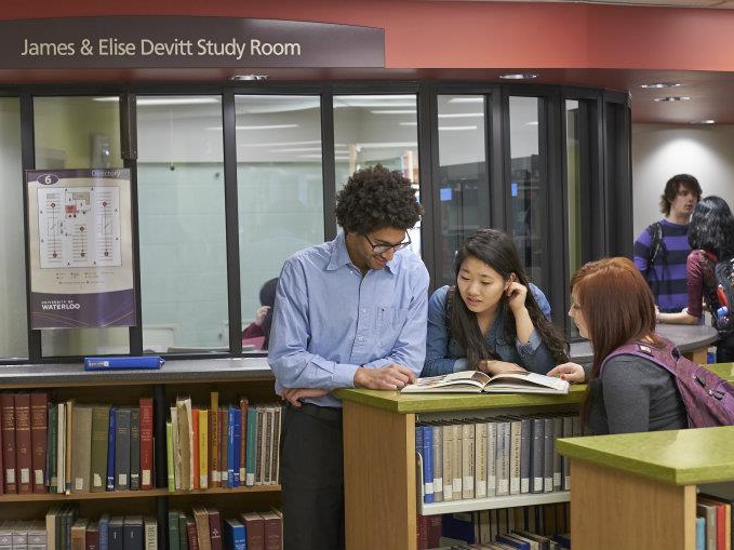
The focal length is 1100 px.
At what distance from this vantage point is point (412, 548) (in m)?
3.06

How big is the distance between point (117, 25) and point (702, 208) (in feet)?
10.7

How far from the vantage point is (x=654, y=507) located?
2.44 m

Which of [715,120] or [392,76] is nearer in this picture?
[392,76]

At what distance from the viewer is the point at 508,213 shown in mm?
5908

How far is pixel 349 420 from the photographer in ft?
11.0

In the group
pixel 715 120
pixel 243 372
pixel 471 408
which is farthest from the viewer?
pixel 715 120

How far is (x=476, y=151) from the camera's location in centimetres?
594

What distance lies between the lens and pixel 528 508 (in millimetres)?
3633

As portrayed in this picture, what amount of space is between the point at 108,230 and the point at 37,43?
3.55 ft

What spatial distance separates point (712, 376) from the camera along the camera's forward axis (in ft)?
9.90

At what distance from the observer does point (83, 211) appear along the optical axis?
5.59 m

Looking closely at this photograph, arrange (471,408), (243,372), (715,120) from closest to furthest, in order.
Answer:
(471,408) < (243,372) < (715,120)

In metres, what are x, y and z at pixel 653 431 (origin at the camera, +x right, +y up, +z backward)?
(0.74, -0.41, -2.86)

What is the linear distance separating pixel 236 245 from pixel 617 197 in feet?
7.59

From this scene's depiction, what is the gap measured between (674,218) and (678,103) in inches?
43.5

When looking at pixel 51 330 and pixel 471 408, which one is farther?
pixel 51 330

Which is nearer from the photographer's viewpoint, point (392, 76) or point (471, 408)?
point (471, 408)

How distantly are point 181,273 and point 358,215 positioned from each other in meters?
2.78

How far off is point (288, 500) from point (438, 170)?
2.78 m

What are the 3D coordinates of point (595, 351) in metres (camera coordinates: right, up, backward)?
(0.63, -0.21, -3.05)

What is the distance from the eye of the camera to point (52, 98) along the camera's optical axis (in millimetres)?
5634

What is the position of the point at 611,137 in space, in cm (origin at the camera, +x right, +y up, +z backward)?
(144, 81, -649)
